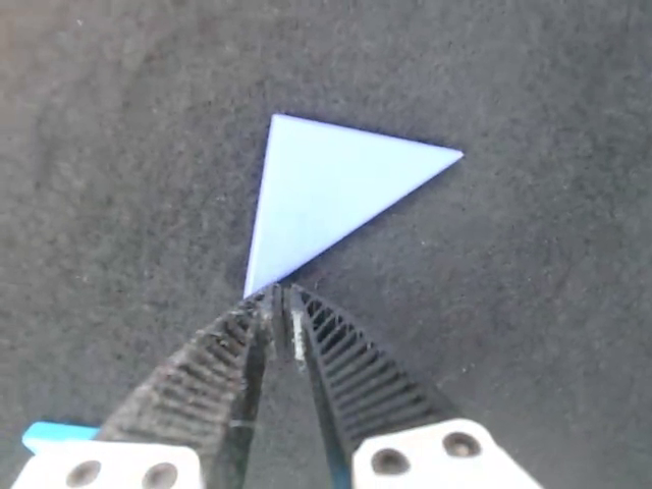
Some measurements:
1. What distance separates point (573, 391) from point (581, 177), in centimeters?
7.1 cm
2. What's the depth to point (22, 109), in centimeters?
11.0 cm
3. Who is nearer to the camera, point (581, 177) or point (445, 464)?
Point (445, 464)
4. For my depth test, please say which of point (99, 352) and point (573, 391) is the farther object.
Point (573, 391)
